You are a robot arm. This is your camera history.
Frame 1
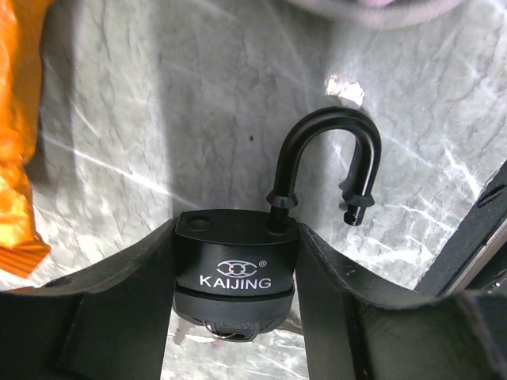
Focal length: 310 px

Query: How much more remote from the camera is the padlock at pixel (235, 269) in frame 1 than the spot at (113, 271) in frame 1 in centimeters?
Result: Approx. 3.7 cm
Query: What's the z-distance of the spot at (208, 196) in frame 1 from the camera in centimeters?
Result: Approx. 14.2 cm
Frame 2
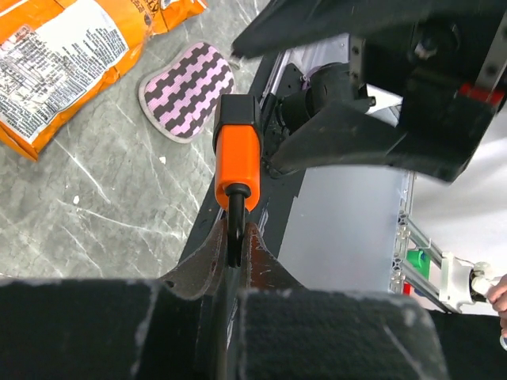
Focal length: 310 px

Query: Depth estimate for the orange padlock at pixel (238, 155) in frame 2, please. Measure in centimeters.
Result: Approx. 12.7 cm
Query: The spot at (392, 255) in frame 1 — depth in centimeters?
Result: Approx. 16.1 cm
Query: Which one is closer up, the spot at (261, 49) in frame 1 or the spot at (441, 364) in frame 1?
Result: The spot at (441, 364) in frame 1
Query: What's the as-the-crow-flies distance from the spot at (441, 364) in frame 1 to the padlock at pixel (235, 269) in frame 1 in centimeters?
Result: Approx. 8.8 cm
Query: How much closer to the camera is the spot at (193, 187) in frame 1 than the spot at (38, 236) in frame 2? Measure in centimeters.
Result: 14.6 cm
